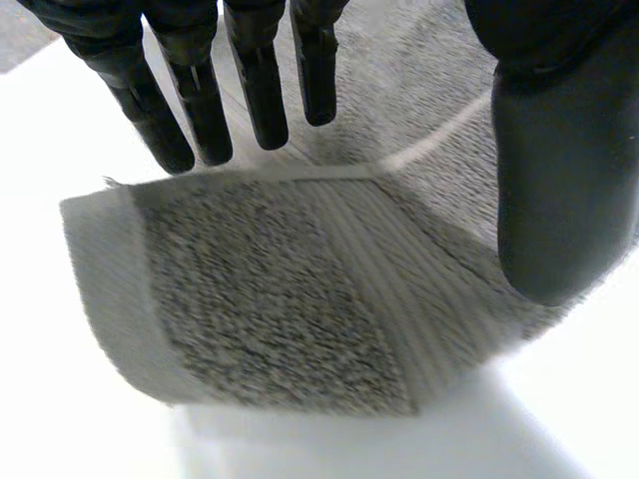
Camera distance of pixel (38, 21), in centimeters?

52.7 centimeters

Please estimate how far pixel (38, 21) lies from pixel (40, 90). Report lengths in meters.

0.134 meters

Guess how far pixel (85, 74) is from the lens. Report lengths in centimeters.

46.7 centimeters

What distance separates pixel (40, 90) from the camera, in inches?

18.6 inches

